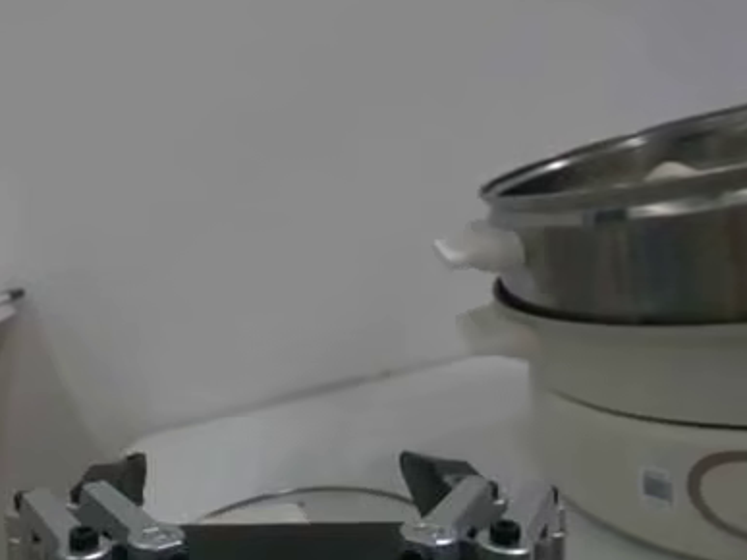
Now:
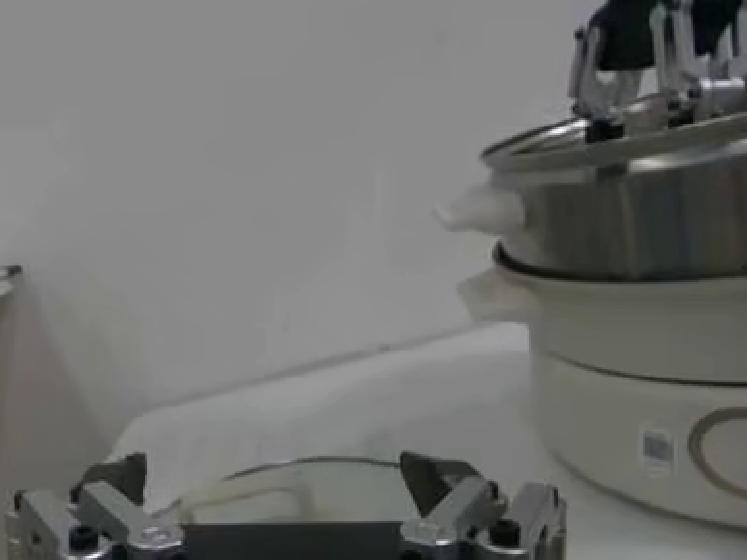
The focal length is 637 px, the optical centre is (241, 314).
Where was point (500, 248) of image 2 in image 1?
[500, 284]
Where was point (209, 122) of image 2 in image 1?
[211, 150]
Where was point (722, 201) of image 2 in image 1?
[719, 249]
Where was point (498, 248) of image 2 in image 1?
[498, 284]
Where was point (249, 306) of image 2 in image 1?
[251, 330]
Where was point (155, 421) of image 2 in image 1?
[158, 443]
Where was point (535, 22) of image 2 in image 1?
[533, 53]
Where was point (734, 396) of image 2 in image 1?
[733, 439]
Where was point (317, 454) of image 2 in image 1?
[319, 483]
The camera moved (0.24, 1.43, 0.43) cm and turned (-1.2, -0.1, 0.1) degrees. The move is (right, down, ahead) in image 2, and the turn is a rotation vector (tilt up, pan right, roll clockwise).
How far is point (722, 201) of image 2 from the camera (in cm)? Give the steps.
Same point in image 1: (719, 249)
Lens distortion: small
With the camera's turn undone = (719, 249) rotated by (1.2, 0.1, -0.1) degrees = (722, 235)
Parallax in y = 235 - 201 = 34 px
Pixels from centre = 235 - 314 = -79 px
Depth = (focal length * move down - pixels from centre * move ahead) / parallax = (637 * 1.43 - (-79) * 0.43) / 34 = (910.91 - (-33.97)) / 34 = 944.88 / 34 = 27.8 cm
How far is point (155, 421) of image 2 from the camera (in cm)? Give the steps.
Same point in image 1: (158, 443)
Lens distortion: small
With the camera's turn undone = (158, 443) rotated by (1.2, 0.1, -0.1) degrees = (160, 429)
Parallax in y = 429 - 421 = 8 px, too small to triangulate
Depth by eye: about 74.8 cm
